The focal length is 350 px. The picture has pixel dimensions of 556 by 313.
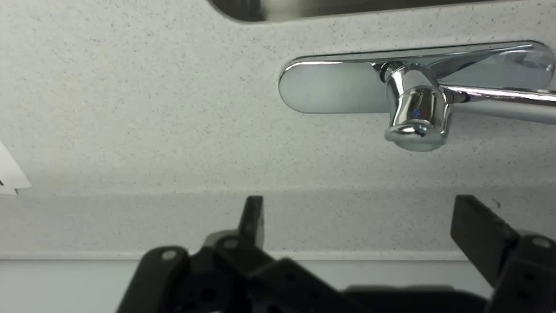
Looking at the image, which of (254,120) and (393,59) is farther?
(254,120)

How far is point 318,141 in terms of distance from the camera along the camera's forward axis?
401mm

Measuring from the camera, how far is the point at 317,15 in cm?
33.0

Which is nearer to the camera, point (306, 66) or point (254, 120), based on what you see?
point (306, 66)

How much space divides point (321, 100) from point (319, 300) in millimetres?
293

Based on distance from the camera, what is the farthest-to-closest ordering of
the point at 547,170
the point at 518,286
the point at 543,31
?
the point at 547,170 > the point at 543,31 > the point at 518,286

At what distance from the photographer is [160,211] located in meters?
0.445

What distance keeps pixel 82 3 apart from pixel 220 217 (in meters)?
0.259

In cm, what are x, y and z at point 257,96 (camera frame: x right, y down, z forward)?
(-2.2, -6.4, 37.7)

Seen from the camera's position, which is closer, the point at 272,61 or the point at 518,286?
the point at 518,286

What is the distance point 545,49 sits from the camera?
12.28 inches

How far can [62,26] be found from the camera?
0.355 meters

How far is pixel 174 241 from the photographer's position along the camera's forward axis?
0.400m

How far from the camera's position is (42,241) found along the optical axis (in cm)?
42.5

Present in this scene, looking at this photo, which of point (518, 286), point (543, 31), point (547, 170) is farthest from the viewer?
point (547, 170)

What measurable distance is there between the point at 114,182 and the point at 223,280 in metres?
0.410

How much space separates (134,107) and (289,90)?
0.178 m

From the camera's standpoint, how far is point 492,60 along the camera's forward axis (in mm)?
315

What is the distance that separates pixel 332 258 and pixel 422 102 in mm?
181

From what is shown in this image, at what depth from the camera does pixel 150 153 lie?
438 mm

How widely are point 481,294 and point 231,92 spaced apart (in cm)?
31.2

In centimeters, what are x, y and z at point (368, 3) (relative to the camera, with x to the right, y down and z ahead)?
(8.2, -13.9, 32.0)

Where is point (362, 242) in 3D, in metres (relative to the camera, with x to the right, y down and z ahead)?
(0.088, 0.090, 0.365)
